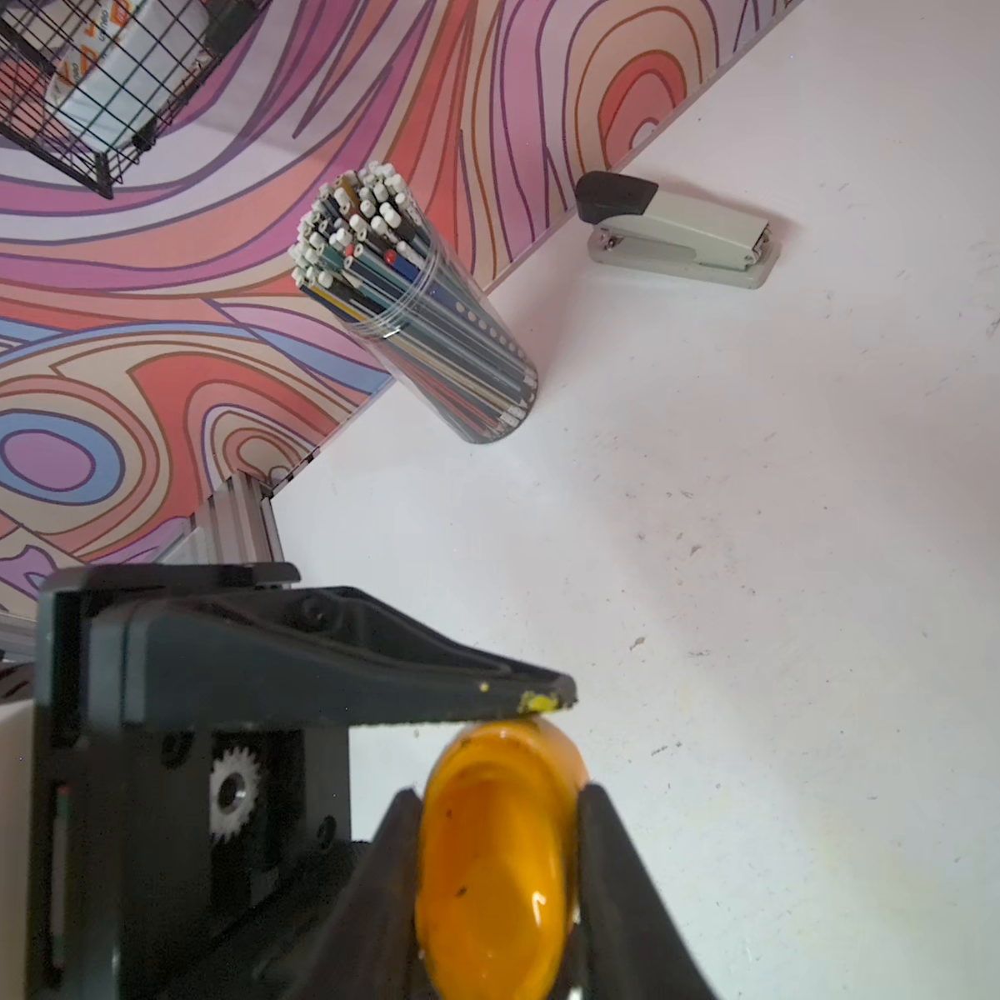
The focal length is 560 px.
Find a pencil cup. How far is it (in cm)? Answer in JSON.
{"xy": [441, 342], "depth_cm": 36.9}
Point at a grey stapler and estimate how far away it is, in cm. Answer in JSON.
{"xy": [657, 231], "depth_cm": 40.5}
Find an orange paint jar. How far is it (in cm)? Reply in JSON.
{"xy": [496, 880], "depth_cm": 9.1}
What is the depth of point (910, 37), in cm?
40.5
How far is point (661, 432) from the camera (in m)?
0.38
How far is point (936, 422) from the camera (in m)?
0.30
